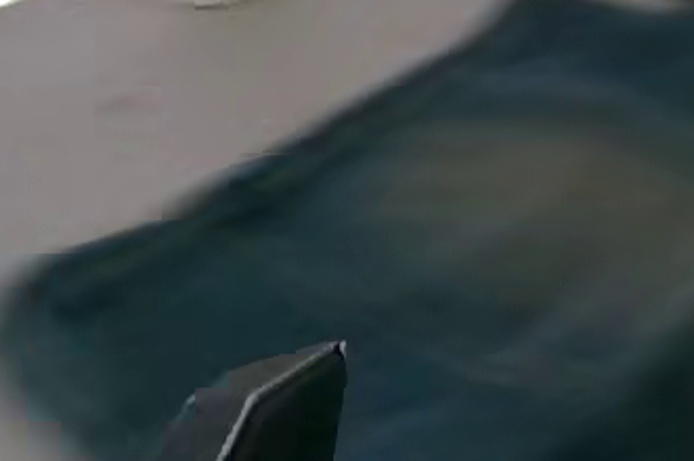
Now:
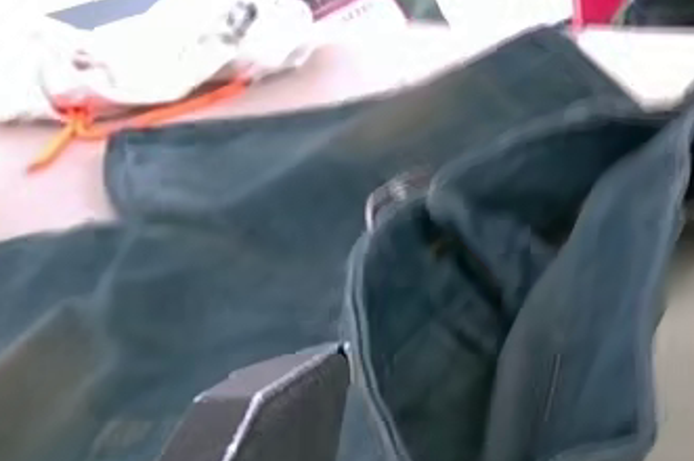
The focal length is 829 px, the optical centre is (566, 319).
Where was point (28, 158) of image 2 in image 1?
out of view
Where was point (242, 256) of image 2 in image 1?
[550, 85]
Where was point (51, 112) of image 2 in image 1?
out of view
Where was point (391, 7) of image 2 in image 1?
out of view
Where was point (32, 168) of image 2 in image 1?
out of view
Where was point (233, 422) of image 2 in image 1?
on the gripper
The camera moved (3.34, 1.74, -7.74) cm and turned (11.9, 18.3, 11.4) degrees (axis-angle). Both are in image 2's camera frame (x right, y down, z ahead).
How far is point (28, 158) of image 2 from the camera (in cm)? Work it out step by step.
Same point in image 1: out of view, so can't triangulate
Estimated depth ≈ 51.5 cm
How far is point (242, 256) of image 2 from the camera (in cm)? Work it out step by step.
Same point in image 1: (550, 85)
Lens distortion: small
Without the rotation = (550, 85) rotated by (-11.9, -18.3, -11.4) degrees = (249, 289)
Parallax in y = 289 − 256 = 33 px
Pixels from centre = 289 − 319 = -30 px
Depth = (focal length × move down − pixels from centre × move ahead) ÷ parallax = (829 × 1.74 − (-30) × (-7.74)) ÷ 33 = (1442.46 − 232.2) ÷ 33 = 1210.26 ÷ 33 = 36.7 cm
